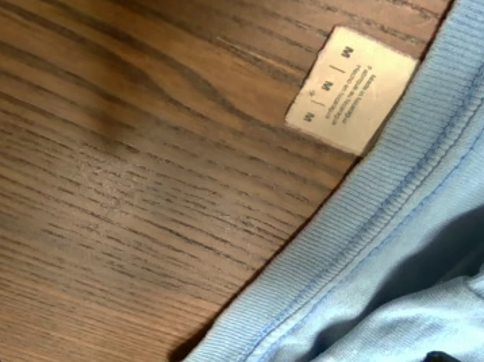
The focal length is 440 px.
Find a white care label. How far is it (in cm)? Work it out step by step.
Position in the image: (360, 74)
Edges: (325, 139), (377, 42)
Size in the image = sqrt((377 - 325)^2 + (139 - 42)^2) = 110 px
Actual size: about 2.6 cm
Depth = focal length * actual size / size in the image = 440 * 2.6 / 110 = 10.4 cm
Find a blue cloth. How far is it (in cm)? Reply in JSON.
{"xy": [465, 257], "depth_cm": 13.4}
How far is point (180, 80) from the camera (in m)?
0.109
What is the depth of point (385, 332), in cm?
15.0
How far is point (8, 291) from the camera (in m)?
0.154
